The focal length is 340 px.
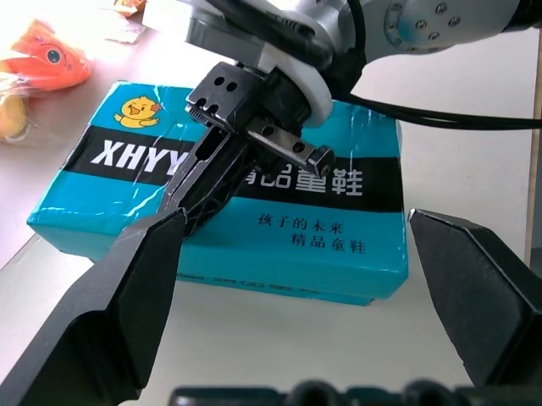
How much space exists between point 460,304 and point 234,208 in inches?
5.82

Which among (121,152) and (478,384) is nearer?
(478,384)

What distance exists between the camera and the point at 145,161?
22.3 cm

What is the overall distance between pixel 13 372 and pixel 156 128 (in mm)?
206

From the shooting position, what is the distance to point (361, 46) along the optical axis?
19.2 centimetres

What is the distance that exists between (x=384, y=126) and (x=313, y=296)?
134 millimetres

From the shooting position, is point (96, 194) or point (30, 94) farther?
point (30, 94)

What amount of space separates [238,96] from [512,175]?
0.949ft

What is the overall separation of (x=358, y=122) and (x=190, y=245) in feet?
0.48

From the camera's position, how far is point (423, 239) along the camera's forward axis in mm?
96

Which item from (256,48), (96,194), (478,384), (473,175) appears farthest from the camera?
(473,175)

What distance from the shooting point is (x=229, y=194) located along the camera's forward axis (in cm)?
18.9

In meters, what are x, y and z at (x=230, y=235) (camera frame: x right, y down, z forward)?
(-0.024, 0.018, 0.197)

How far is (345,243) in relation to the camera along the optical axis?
7.56 inches

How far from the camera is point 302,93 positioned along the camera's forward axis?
17.0cm

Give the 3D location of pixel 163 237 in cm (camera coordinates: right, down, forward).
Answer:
(-2.7, 0.8, 8.4)

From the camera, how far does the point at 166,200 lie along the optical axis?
0.594 feet

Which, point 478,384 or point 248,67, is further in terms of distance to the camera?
point 248,67

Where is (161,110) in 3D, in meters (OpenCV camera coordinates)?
(-0.081, -0.070, 0.248)

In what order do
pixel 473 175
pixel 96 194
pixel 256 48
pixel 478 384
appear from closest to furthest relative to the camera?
pixel 478 384
pixel 256 48
pixel 96 194
pixel 473 175

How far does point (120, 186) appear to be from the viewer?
21.3cm

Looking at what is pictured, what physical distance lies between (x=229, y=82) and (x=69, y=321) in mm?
138

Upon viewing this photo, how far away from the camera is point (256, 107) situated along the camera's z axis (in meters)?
0.16
